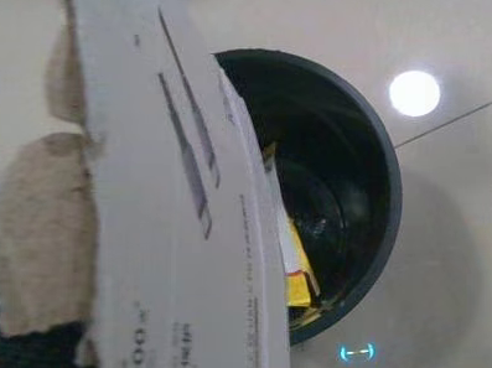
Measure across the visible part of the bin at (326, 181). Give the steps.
Real span ~ 21.2 cm
Endpoints: (292, 54), (358, 302)
Span in pixels = sqrt((358 - 292)**2 + (302 - 54)**2) = 257 px
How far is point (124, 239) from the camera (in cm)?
8.7
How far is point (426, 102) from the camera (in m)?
0.708
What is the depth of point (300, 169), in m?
0.644
